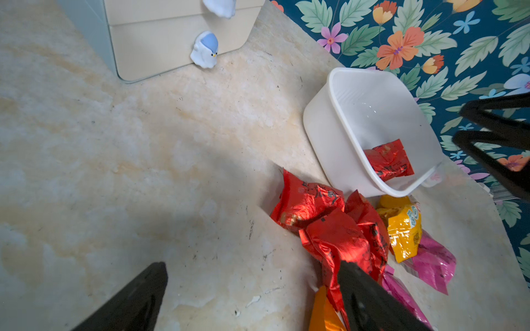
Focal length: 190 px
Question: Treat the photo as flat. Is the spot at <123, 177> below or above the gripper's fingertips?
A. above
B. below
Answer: A

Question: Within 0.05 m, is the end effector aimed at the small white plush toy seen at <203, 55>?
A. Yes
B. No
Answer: B

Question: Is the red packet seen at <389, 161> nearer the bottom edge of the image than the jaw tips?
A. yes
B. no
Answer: B

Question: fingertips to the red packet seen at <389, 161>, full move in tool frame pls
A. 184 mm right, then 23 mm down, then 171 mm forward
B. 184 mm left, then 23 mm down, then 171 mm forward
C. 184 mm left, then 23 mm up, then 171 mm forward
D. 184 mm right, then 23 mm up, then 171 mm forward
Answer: A

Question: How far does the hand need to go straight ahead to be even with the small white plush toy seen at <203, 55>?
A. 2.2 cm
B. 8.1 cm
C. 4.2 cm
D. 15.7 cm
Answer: D

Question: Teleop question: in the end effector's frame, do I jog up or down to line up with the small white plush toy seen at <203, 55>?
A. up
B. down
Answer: A

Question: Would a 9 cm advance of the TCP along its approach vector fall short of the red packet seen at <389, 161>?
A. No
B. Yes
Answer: B

